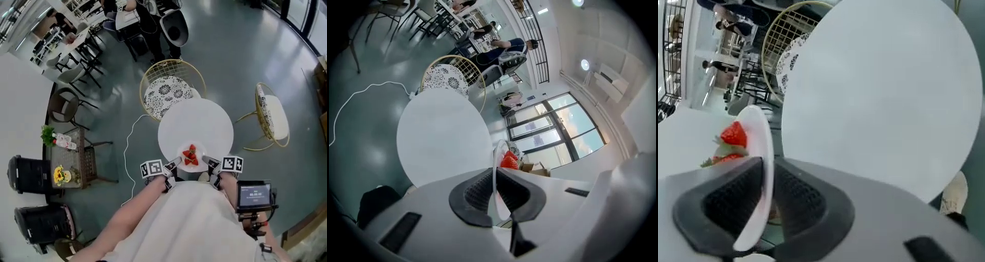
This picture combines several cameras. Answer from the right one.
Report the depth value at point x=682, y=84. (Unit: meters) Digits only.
3.055

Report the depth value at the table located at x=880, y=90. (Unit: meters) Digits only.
0.227

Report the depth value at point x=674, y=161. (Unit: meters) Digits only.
1.718

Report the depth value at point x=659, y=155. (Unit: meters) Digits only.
1.538

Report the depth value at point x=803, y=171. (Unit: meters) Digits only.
0.095

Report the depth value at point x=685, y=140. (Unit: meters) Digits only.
2.053

